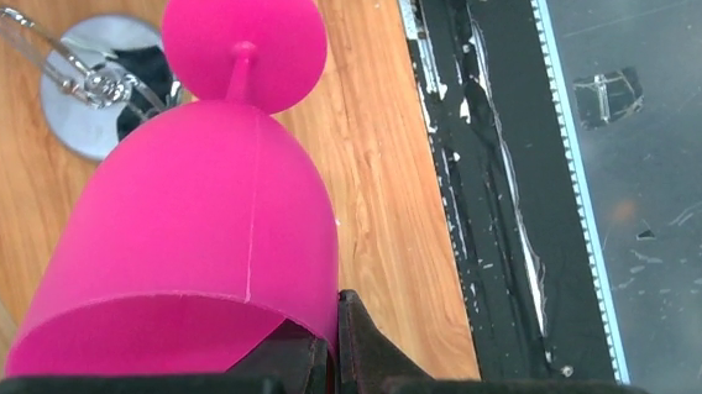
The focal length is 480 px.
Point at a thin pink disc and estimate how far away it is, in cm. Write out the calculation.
Position in the image: (230, 4)
Edges: (163, 16), (325, 52)
Size in the image = √((325 - 163)² + (52 - 16)²) = 166 px
Physical size ≈ 7.2 cm
Depth = focal length · physical size / size in the image = 480 · 7.2 / 166 = 20.8 cm
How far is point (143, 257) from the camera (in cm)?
9.3
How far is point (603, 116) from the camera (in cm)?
43.2
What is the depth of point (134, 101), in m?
0.446
